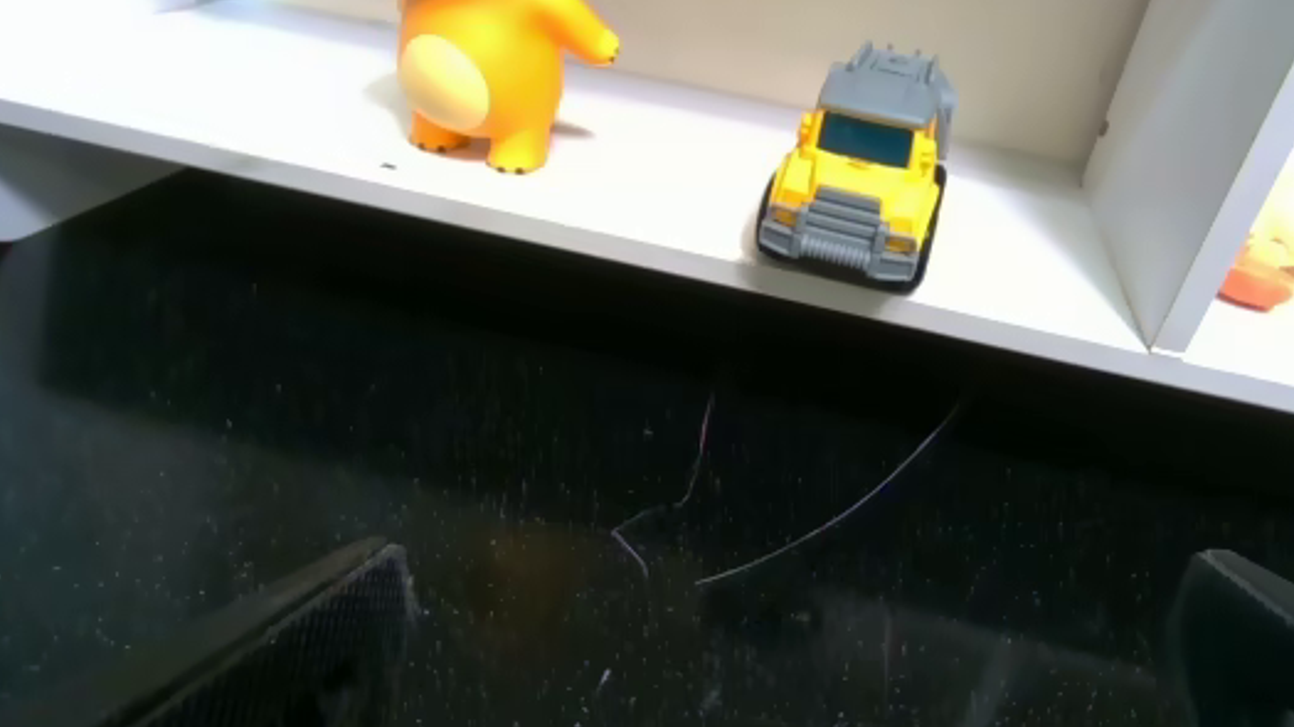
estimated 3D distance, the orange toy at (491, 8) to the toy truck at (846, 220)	6.4 inches
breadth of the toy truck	2.1 inches
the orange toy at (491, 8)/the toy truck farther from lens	the orange toy
